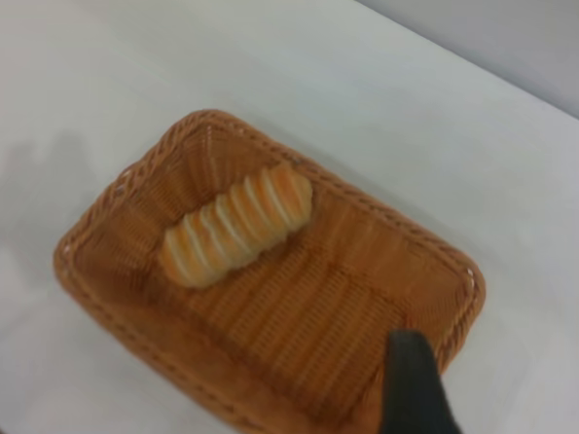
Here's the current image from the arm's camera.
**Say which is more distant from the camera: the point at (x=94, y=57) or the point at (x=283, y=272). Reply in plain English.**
My answer is the point at (x=94, y=57).

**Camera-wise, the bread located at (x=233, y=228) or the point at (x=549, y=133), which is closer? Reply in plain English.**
The bread located at (x=233, y=228), I think.

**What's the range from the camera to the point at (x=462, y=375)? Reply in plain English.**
Roughly 50.6 cm from the viewpoint.

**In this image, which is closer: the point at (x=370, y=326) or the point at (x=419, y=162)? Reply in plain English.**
The point at (x=370, y=326) is closer to the camera.

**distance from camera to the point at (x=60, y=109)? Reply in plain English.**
Approximately 63.6 cm.

